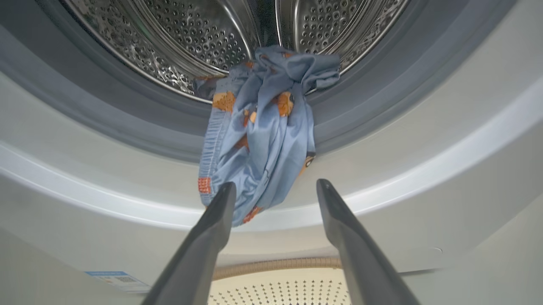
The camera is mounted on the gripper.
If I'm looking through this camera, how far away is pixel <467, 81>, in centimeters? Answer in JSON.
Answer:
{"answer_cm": 14.3}
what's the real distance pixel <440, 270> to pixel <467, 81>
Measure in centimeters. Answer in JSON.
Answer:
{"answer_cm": 43.5}
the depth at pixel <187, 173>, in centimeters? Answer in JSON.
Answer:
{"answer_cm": 20.7}
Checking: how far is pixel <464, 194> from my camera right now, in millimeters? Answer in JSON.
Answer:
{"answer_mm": 207}
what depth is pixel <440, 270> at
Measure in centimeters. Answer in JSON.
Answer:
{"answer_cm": 41.0}
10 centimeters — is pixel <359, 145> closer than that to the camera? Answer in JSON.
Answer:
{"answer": false}
